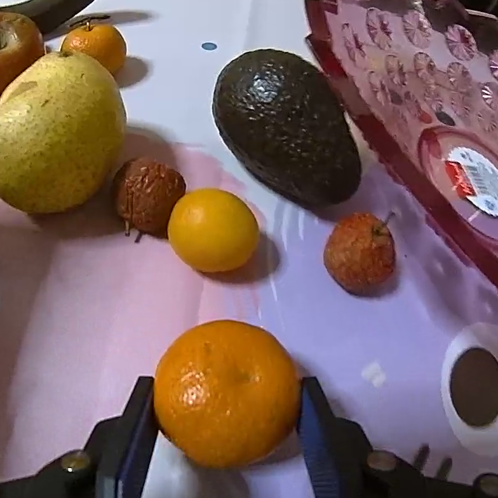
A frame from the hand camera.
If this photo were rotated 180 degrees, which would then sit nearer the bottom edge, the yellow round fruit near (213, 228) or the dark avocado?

the dark avocado

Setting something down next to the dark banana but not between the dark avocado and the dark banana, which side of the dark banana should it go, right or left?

left

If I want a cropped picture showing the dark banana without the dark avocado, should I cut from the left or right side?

right

